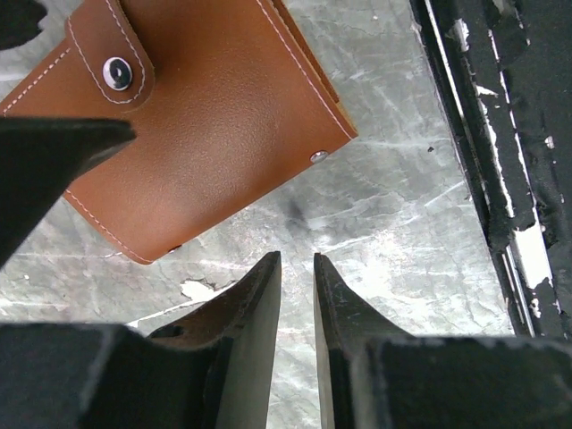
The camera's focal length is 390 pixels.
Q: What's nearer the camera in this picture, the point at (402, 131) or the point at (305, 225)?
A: The point at (402, 131) is the nearer one.
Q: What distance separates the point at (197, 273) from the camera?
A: It's 180 mm away.
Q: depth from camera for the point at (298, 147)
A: Around 135 mm.
